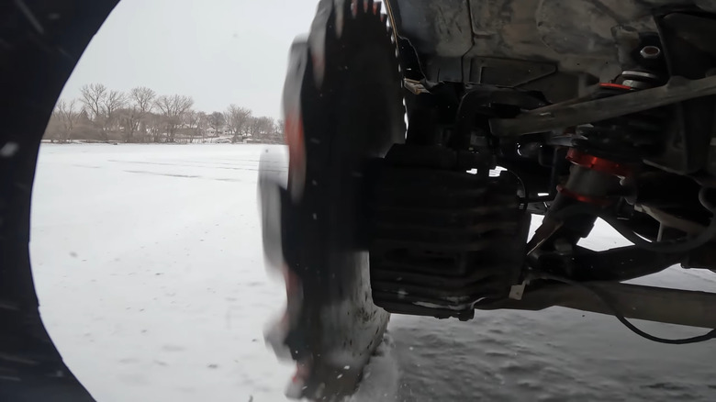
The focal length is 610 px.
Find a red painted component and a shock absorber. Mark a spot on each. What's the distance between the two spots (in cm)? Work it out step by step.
Red painted component: pixel (598, 163), depth ≈ 77.0 cm
Shock absorber: pixel (604, 156), depth ≈ 74.9 cm
Difference across the image ≈ 0.8 cm
Depth difference = 77.0 - 74.9 = 2.1 cm
Distance = √(difference across the image² + depth difference²) = √(0.8² + 2.1²) = 2.2 cm
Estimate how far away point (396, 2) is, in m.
0.919
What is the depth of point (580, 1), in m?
0.709
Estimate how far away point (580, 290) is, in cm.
80.9
